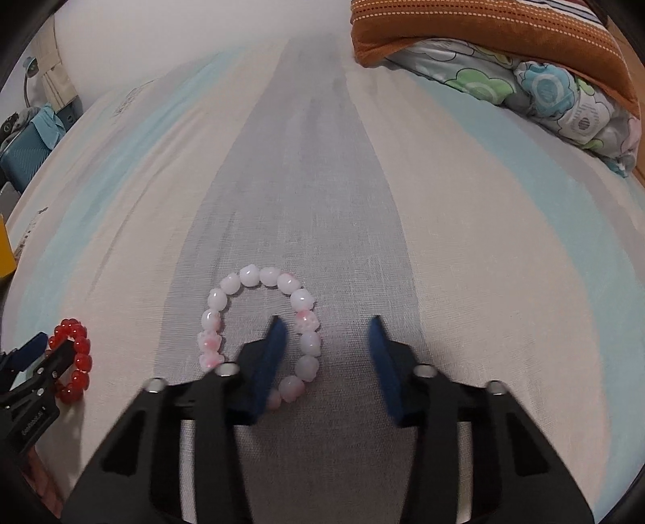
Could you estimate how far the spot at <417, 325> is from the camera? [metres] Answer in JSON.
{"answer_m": 0.115}

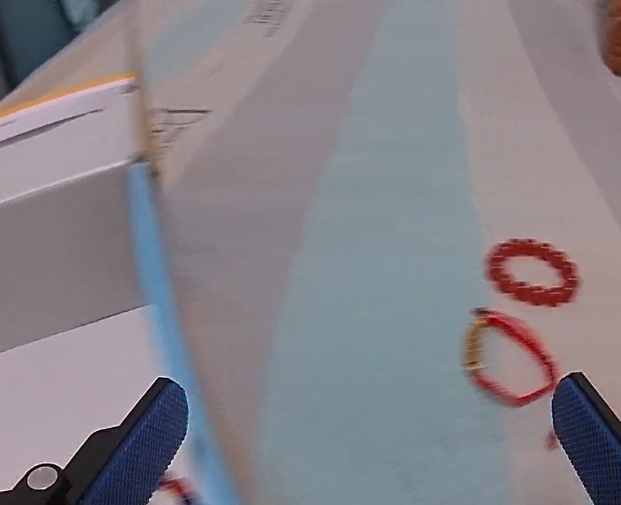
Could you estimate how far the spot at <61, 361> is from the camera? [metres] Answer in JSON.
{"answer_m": 0.292}

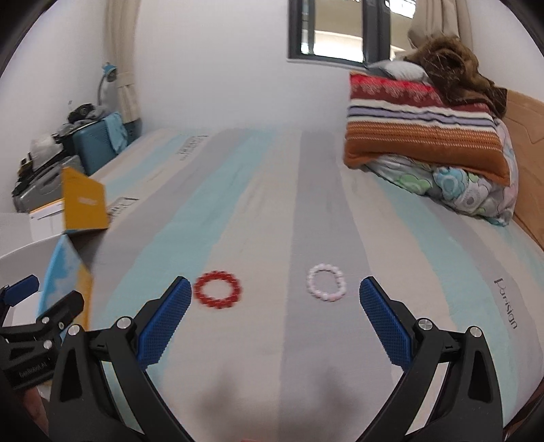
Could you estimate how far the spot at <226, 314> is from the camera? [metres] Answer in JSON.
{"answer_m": 0.272}

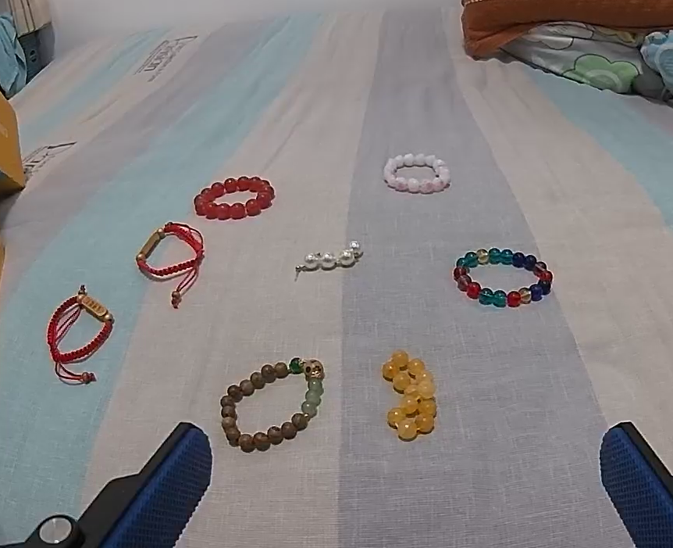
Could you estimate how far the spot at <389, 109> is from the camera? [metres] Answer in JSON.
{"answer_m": 0.638}

